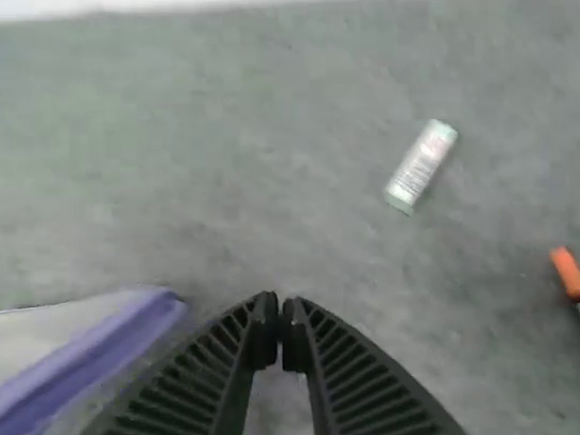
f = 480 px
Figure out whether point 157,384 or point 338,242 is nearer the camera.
Point 157,384
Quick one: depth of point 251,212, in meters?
Approximately 0.320 meters
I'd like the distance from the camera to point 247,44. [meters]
Approximately 0.394 meters
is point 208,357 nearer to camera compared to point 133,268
Yes
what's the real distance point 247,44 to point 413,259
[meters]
Approximately 0.227 meters
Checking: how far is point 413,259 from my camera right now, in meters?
Approximately 0.280 meters
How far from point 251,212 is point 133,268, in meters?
Approximately 0.084 meters
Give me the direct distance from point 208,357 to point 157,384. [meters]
Approximately 0.013 meters
